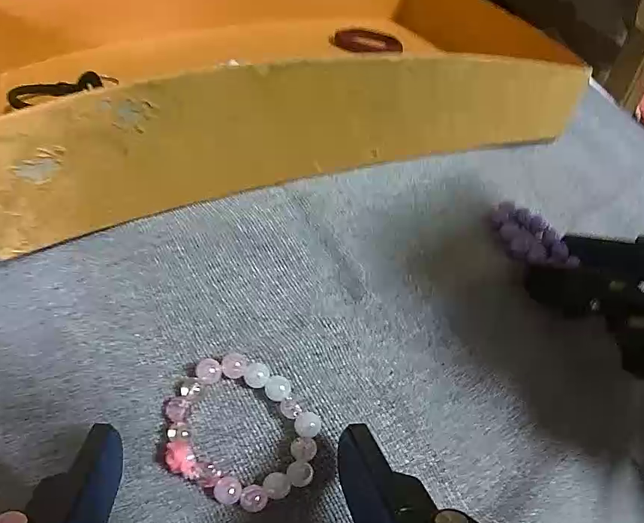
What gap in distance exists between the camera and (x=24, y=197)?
137mm

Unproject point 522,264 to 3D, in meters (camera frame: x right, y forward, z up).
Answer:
(0.095, 0.203, 0.001)

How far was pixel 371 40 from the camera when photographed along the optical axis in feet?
1.117

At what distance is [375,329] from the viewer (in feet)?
0.532

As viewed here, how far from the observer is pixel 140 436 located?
0.400 feet

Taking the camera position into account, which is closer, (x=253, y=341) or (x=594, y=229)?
(x=253, y=341)

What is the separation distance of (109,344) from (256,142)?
9.6cm

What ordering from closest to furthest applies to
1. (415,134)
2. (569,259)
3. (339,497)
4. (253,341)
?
(339,497)
(253,341)
(569,259)
(415,134)

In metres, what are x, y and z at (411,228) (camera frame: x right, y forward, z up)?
(0.040, 0.201, 0.015)

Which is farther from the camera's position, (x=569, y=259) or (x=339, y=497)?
(x=569, y=259)

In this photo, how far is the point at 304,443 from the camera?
0.426 feet

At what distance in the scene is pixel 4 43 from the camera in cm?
23.6

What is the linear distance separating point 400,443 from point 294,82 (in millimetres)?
132

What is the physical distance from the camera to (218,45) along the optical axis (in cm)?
29.8

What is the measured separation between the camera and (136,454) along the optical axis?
0.118 metres

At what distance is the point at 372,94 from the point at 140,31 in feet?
0.678

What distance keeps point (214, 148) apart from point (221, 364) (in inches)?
3.22

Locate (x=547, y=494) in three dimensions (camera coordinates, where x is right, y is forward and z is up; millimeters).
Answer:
(83, 132, -75)

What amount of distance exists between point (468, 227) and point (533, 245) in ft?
0.109

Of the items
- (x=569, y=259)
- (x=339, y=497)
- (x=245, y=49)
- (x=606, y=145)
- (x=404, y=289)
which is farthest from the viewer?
(x=606, y=145)

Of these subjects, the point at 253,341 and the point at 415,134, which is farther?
the point at 415,134

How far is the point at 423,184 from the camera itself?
225 millimetres

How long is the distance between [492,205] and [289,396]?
15.1 centimetres
